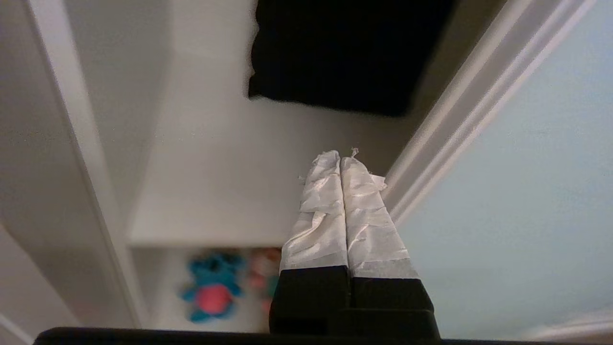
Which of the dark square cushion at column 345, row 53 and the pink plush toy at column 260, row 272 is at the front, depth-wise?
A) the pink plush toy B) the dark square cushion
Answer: B
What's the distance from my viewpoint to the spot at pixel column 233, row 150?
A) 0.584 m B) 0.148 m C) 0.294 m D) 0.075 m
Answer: A
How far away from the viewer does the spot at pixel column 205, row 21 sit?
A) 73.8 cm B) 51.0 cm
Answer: A
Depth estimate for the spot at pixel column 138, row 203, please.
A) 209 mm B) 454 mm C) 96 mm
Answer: B
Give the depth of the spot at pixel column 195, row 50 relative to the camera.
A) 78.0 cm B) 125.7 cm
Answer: A
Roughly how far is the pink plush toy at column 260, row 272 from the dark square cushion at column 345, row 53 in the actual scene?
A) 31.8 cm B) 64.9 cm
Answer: B
